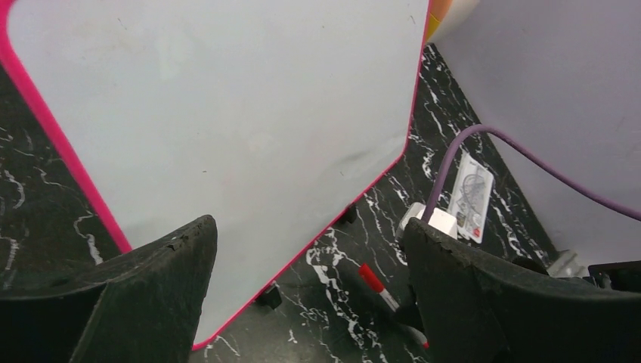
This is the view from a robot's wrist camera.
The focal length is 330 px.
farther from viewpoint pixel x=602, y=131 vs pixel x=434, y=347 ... pixel x=602, y=131
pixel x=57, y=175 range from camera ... 13.0 inches
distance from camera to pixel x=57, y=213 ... 12.6 inches
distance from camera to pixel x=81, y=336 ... 2.4 inches
